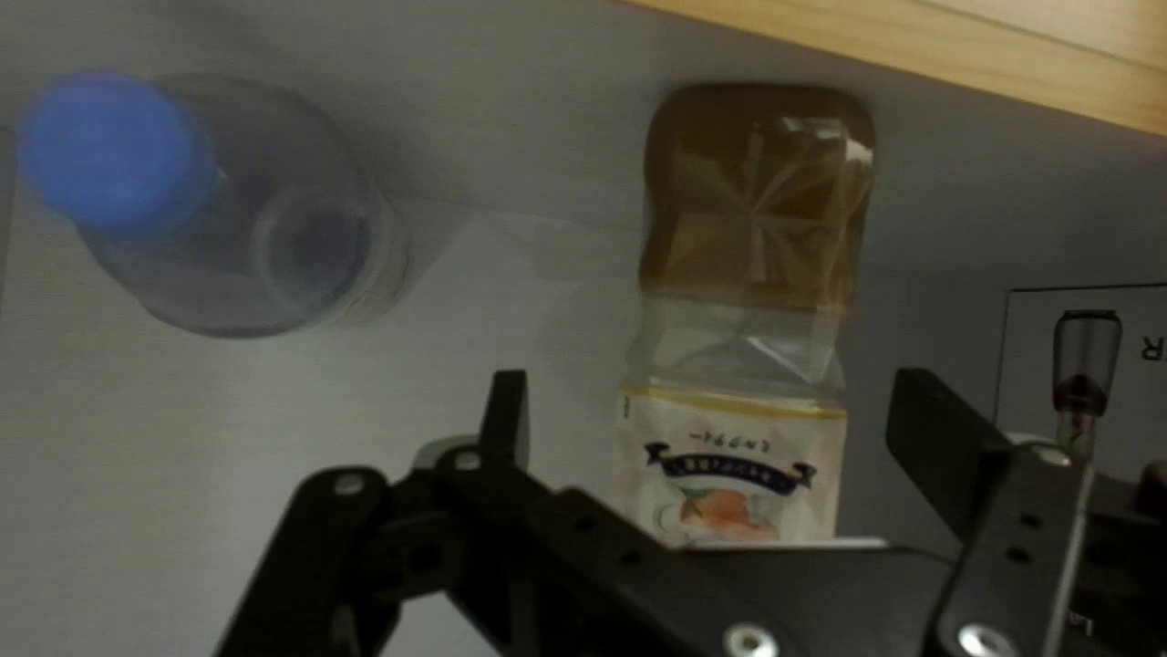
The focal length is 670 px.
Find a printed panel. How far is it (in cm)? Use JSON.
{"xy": [1089, 366], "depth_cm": 42.6}
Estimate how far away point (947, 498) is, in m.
0.136
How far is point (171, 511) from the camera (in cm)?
35.7
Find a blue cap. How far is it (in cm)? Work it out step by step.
Pixel: (118, 150)
Endpoints: (106, 230), (131, 79)
Span in the image = √((131 − 106)² + (230 − 79)²) = 153 px
True span ≈ 3.0 cm
Distance from the camera = focal length × true span / span in the image = 670 × 3.0 / 153 = 13.1 cm
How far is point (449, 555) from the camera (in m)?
0.115
